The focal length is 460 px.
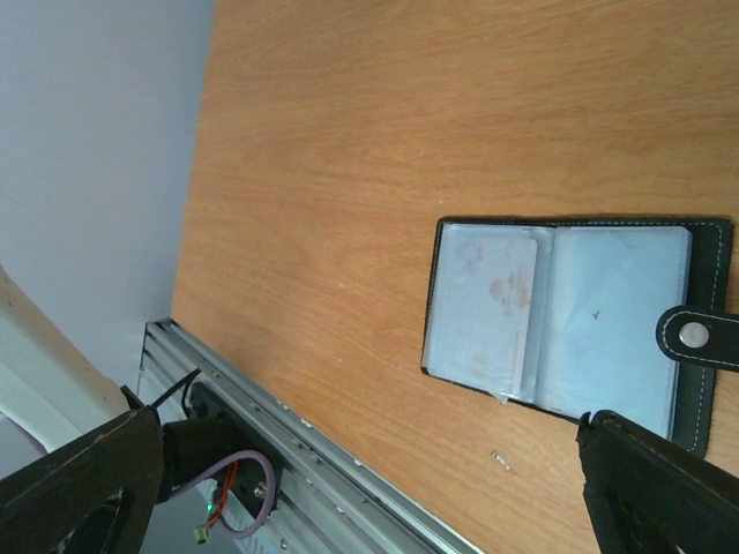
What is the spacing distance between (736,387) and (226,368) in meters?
0.482

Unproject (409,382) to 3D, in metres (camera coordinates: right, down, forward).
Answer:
(0.030, 0.075, 0.315)

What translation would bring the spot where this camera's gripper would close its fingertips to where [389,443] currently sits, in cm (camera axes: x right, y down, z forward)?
(1.6, 8.8, 23.0)

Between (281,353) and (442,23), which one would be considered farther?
(281,353)

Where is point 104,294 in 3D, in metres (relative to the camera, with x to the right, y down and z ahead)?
(-0.386, 0.031, 0.664)

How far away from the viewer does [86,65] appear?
0.587 m

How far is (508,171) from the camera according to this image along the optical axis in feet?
0.881

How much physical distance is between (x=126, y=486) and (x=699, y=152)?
0.243m

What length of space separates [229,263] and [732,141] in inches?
18.24

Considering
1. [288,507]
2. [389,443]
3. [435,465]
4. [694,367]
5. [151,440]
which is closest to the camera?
[151,440]

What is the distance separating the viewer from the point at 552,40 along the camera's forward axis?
0.253 meters

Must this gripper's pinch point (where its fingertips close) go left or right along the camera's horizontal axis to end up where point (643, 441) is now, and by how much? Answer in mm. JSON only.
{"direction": "right", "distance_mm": 46}

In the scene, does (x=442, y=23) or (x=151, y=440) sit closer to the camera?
(x=151, y=440)

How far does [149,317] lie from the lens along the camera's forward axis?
0.716m

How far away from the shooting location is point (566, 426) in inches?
9.23

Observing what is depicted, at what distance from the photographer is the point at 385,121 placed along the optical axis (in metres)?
0.349

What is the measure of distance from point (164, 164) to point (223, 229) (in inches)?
8.34

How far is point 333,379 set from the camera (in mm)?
376

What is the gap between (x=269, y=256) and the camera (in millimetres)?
462

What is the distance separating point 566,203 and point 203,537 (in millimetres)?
434

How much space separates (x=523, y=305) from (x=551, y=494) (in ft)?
0.331

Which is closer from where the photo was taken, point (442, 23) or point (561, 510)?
point (561, 510)

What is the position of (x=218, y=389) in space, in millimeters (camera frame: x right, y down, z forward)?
(-168, 132, 517)

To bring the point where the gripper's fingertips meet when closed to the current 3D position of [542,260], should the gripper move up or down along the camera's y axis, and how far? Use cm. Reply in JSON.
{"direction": "up", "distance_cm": 4.1}

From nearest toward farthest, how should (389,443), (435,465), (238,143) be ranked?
(435,465) → (389,443) → (238,143)

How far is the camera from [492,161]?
27.7 cm

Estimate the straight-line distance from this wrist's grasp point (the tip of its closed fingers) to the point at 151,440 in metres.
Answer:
0.044
